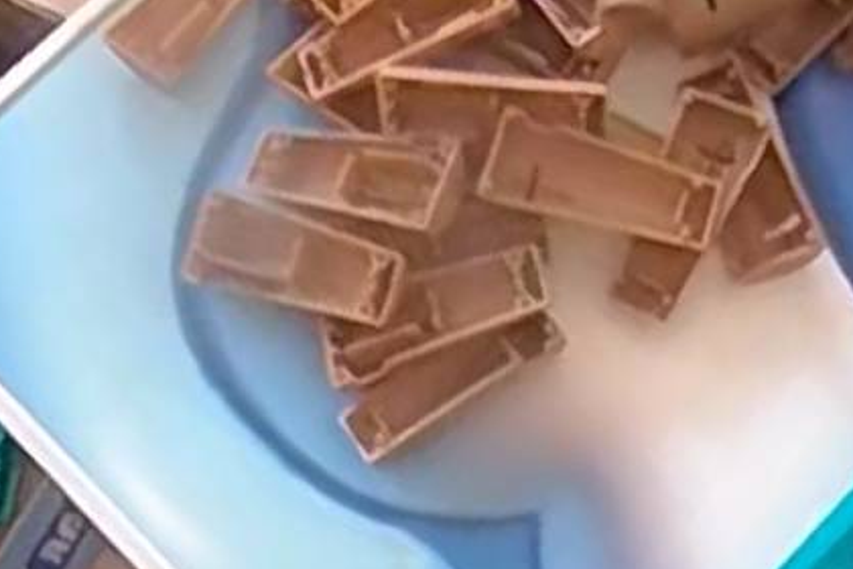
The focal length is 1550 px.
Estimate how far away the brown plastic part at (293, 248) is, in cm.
33.7
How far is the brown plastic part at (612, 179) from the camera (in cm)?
33.8
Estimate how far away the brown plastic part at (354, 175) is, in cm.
34.2
